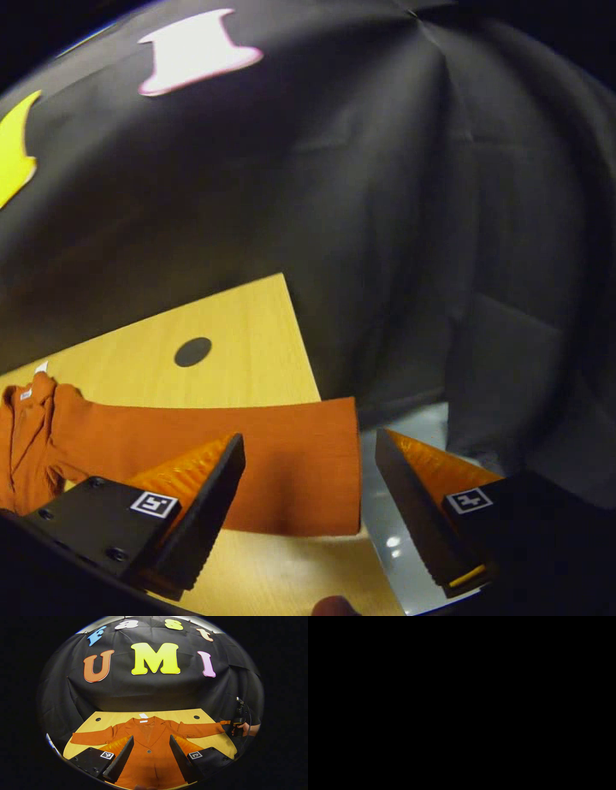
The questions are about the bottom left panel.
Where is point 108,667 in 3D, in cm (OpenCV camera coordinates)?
(-34.1, -31.7, 45.0)

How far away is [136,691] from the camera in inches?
21.99

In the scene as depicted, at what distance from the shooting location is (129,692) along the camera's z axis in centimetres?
55.6

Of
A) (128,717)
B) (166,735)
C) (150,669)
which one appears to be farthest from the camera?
(128,717)

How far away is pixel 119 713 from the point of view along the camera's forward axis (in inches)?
26.13

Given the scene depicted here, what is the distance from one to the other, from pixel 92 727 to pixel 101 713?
0.23 m

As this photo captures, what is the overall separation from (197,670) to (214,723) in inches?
19.16

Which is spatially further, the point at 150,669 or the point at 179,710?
the point at 179,710

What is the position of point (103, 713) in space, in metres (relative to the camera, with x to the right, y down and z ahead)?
(-0.508, 0.107, 0.658)

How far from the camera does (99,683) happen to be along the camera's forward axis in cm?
50.0

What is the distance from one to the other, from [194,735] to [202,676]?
20.17 inches

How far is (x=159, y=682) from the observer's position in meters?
0.53

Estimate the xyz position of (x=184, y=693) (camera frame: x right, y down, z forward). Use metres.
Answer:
(0.252, -0.103, 0.582)

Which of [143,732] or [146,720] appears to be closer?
[143,732]

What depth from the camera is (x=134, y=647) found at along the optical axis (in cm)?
40.1

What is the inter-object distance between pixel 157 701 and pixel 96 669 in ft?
2.04

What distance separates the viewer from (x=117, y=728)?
473 millimetres

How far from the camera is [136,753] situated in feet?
0.88

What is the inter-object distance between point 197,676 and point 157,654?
0.37 meters

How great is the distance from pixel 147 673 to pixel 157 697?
22.2 cm

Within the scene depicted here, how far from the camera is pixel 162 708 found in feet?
2.18

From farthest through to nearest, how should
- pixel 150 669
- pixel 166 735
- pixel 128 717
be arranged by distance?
pixel 128 717 > pixel 150 669 > pixel 166 735

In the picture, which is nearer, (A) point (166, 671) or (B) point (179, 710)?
(A) point (166, 671)
